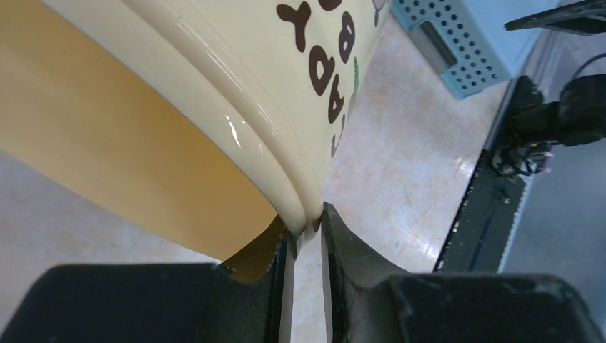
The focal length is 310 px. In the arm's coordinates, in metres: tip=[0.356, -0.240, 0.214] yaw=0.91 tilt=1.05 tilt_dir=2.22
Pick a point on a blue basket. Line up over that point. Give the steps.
Blue basket: pixel (482, 51)
Spot straight below the gripper: (234, 210)
Error right in the picture ≈ 0.312 m
Error up in the picture ≈ 0.211 m
Picture right, in the arm's axes = (cos(yaw), sin(yaw)) = (cos(0.91), sin(0.91)) = (0.614, 0.790)
Picture up, in the arm's axes = (-sin(yaw), cos(yaw)) = (-0.790, 0.614)
Move = error right · picture right + error up · picture up = 0.312 · (0.614, 0.790) + 0.211 · (-0.790, 0.614) = (0.025, 0.376) m
New position = tip + move = (0.356, -0.240) + (0.025, 0.376) = (0.381, 0.136) m
Length of the move = √(0.025² + 0.376²) = 0.377 m
Already lined up (within 0.02 m)? 0.377 ≥ 0.02, so no
